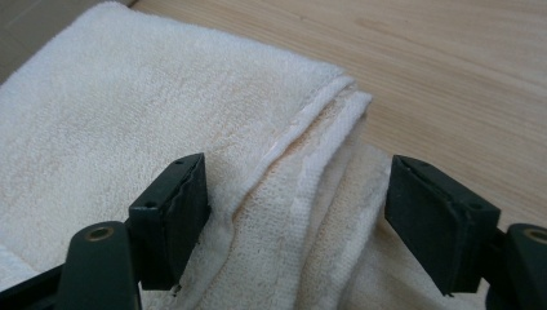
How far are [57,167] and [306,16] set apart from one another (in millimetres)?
165

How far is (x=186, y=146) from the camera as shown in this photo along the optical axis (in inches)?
3.44

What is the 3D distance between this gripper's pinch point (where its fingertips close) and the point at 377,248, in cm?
4.6

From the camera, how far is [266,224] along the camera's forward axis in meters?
0.07

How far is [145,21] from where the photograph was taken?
120 mm

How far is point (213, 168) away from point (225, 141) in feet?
0.04

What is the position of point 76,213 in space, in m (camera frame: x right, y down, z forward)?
(-0.058, 0.018, 0.083)

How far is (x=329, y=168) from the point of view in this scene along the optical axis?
9.2 centimetres

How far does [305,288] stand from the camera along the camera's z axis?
0.08 meters

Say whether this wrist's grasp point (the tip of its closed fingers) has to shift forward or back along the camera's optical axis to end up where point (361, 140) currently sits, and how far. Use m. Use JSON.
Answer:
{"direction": "forward", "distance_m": 0.024}

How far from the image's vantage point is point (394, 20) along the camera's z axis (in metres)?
0.17

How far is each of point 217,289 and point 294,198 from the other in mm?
32

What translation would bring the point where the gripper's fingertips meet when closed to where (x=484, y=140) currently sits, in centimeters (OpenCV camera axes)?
(8.7, -1.3, 1.3)

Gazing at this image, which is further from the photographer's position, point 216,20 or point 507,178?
point 216,20

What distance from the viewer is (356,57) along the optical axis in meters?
0.16

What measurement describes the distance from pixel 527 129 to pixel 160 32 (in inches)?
6.49

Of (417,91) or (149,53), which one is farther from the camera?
(417,91)

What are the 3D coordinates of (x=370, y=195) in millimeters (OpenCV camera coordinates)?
(31, 13, 89)

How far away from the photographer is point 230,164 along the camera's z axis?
8.4 cm

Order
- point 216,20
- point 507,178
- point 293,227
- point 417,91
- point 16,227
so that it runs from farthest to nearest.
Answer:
1. point 216,20
2. point 417,91
3. point 507,178
4. point 16,227
5. point 293,227

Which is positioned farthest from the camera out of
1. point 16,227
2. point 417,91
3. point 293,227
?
point 417,91

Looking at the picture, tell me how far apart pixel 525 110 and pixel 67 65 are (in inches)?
8.00

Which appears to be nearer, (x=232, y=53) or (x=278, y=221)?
(x=278, y=221)

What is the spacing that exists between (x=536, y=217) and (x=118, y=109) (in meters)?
0.17

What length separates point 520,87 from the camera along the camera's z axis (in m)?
0.14

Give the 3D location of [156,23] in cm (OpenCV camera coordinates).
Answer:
(-4.9, -5.5, 11.8)

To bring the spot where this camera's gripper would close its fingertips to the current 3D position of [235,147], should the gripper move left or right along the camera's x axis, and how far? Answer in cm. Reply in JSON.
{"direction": "left", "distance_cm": 2.1}
